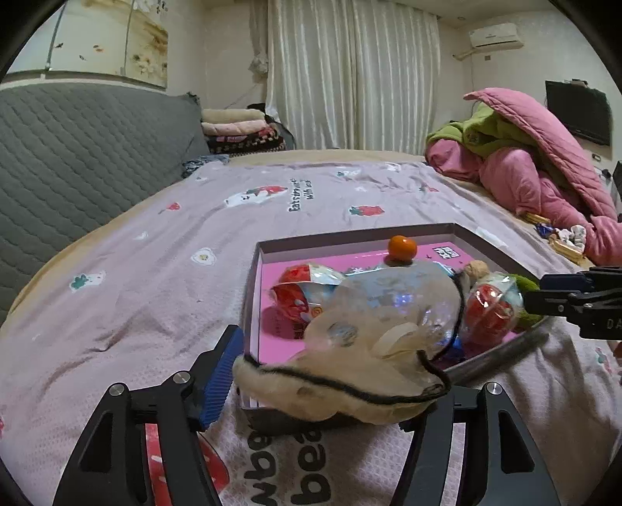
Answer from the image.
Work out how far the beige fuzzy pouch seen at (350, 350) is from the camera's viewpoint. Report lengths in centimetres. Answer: about 8.3 cm
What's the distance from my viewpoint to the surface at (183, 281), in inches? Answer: about 10.3 in
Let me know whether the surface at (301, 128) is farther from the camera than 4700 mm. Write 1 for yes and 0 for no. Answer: 0
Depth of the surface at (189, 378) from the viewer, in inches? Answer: about 2.8 in
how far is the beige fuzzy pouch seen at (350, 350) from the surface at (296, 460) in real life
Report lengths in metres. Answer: about 0.087 m
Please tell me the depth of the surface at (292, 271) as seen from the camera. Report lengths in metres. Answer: about 0.194 m
